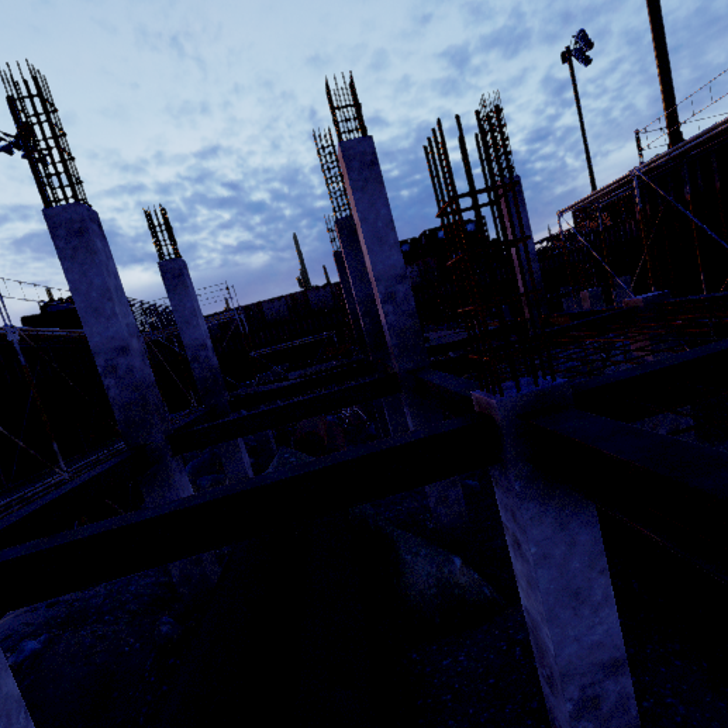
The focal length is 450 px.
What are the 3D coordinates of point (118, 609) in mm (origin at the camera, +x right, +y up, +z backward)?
(-5190, -5235, -9537)

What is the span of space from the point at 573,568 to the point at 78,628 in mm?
9651

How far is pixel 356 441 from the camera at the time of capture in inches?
967

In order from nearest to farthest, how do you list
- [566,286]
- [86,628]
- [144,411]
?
[144,411] < [86,628] < [566,286]

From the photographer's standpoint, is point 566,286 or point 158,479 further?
point 566,286

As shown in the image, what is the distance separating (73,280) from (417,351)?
5953 millimetres

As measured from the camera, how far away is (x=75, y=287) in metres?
7.87

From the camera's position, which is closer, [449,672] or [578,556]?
[578,556]

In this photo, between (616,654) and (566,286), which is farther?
(566,286)

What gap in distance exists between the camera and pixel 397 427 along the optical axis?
13485 millimetres

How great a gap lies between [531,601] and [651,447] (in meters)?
2.35

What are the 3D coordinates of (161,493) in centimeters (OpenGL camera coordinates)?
(-361, -235, -813)

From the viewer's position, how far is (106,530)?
334 cm

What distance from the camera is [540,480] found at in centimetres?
342

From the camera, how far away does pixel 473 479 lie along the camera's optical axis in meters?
13.9

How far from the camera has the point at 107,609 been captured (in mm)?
9674

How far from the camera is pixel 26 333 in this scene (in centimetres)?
1240

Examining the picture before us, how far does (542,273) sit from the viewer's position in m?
43.0

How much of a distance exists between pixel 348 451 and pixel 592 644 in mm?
2597

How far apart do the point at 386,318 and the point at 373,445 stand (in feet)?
16.0

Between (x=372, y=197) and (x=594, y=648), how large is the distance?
23.8 feet

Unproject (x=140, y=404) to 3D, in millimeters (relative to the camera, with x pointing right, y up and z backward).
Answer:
(-3887, -741, -8038)

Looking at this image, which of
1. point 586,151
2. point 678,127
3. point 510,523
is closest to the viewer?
point 510,523
